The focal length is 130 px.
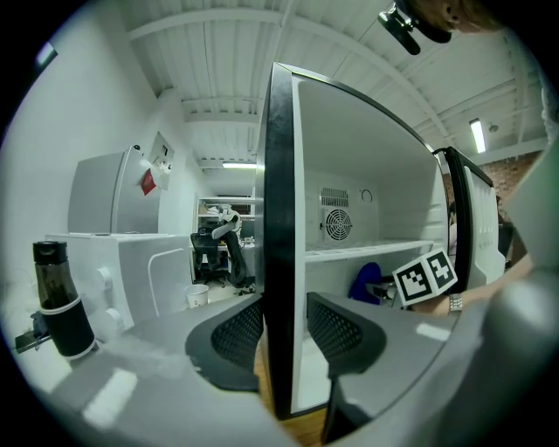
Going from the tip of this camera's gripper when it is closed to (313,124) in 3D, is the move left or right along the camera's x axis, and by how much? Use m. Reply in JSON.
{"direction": "right", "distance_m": 0.034}

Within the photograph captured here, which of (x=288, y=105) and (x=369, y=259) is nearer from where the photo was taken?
(x=288, y=105)

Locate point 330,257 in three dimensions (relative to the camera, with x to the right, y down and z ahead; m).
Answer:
(0.049, 0.033, 0.136)

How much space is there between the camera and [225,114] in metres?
1.671

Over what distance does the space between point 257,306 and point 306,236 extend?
0.797 ft

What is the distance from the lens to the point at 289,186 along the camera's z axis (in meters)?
0.093

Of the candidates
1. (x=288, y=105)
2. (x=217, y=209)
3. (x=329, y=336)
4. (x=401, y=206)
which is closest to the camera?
(x=329, y=336)

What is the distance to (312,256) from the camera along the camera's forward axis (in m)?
0.132

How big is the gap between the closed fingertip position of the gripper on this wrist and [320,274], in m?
0.243

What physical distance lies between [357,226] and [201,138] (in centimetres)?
329.5

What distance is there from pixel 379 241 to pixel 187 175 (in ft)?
10.684

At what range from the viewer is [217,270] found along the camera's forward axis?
2519mm

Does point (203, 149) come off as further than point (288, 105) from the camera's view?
Yes

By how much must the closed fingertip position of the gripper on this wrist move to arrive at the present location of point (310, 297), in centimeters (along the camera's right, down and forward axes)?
(1.1, -0.1, -1.9)

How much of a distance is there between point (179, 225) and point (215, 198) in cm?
132.0

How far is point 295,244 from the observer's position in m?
0.095

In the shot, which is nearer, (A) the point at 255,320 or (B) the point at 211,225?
(A) the point at 255,320

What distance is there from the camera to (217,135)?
2.226m

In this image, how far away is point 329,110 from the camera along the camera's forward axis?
0.448 feet

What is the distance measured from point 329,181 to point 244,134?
9.131 feet

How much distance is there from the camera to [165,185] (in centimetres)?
137.9

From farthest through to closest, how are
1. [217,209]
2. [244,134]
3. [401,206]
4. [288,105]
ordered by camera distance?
[217,209] → [244,134] → [401,206] → [288,105]

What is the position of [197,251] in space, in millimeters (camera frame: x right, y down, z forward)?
(-1639, 468, 2216)

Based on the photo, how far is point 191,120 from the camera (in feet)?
5.073

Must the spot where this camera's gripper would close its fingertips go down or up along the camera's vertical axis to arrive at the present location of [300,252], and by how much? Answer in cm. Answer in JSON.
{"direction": "up", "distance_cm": 3.5}

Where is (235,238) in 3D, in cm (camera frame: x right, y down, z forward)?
(-60.3, 14.3, 155.9)

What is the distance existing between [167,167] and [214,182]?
2.400 m
